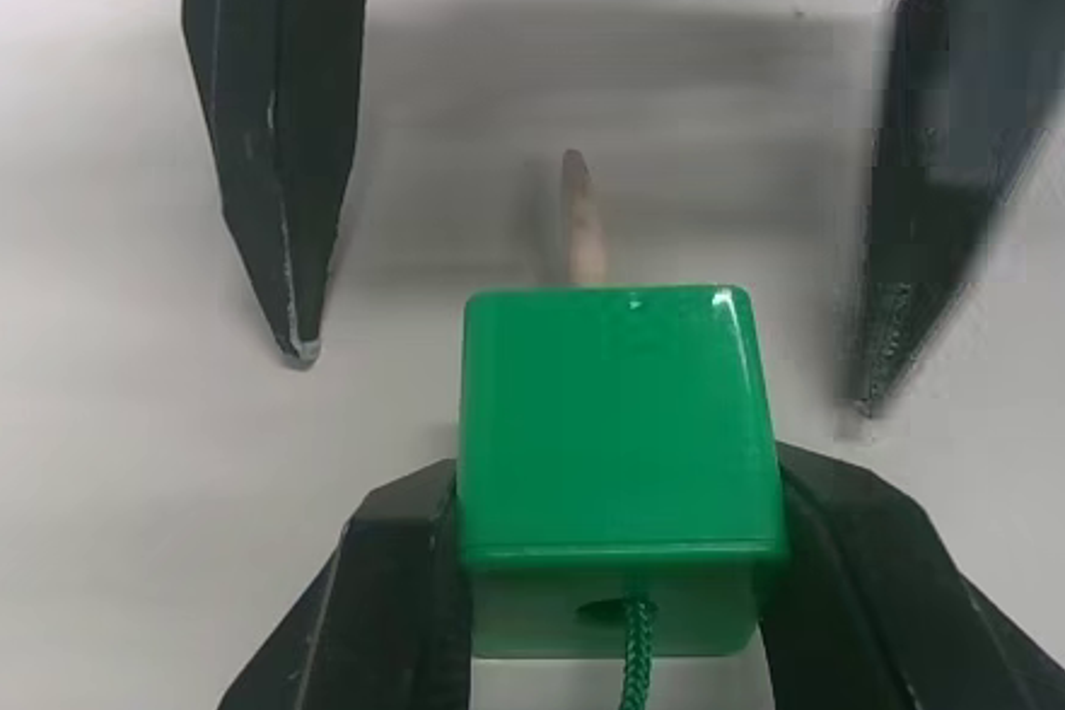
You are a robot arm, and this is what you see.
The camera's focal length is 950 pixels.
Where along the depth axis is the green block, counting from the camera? around 82 millimetres
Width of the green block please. around 27 millimetres
